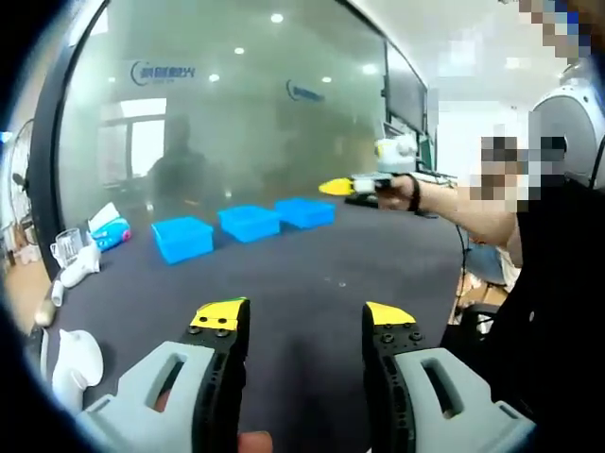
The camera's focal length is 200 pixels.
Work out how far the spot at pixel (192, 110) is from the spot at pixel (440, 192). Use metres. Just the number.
0.733
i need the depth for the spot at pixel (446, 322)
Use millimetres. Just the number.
188
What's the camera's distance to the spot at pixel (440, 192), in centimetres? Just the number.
32.6
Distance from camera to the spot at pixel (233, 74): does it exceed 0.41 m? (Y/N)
Y
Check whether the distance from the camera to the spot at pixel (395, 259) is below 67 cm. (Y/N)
Y
